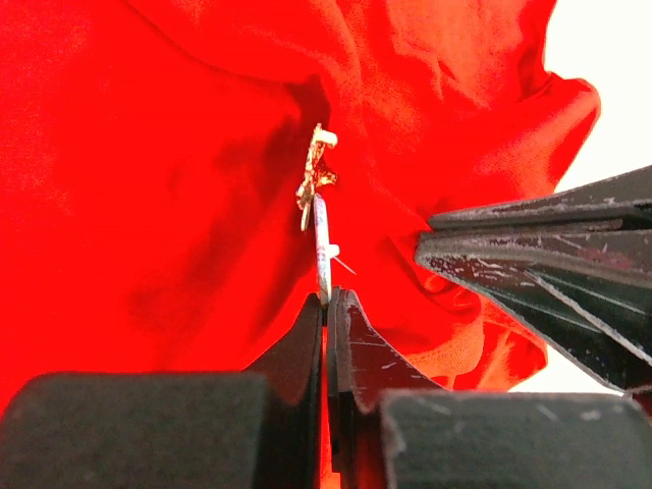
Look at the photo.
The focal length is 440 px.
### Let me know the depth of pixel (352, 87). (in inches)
Looks like 6 inches.

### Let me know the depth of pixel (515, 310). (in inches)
Looks like 6 inches.

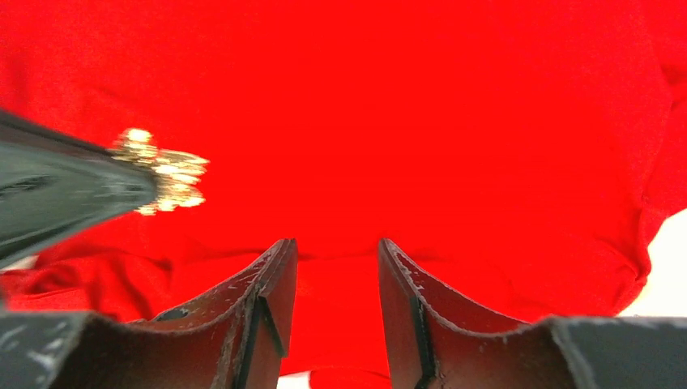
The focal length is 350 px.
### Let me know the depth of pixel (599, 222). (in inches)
Looks like 8 inches.

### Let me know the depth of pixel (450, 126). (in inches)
Looks like 9 inches.

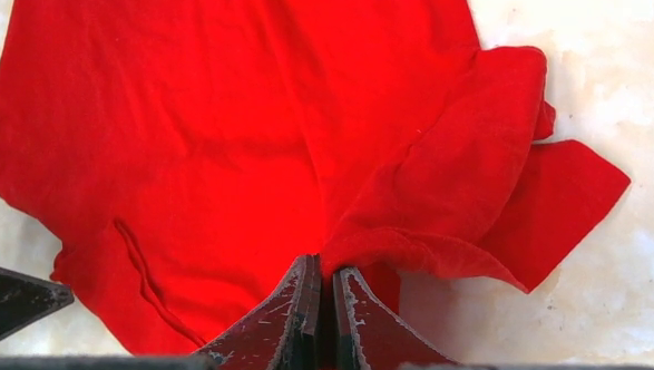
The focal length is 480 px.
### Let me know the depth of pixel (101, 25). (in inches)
Looks like 19 inches.

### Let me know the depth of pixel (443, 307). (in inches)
Looks like 11 inches.

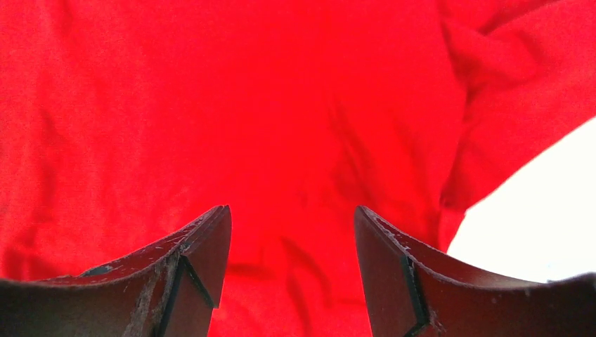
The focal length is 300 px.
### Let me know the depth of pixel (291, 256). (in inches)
Looks like 8 inches.

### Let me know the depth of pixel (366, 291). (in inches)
Looks like 5 inches.

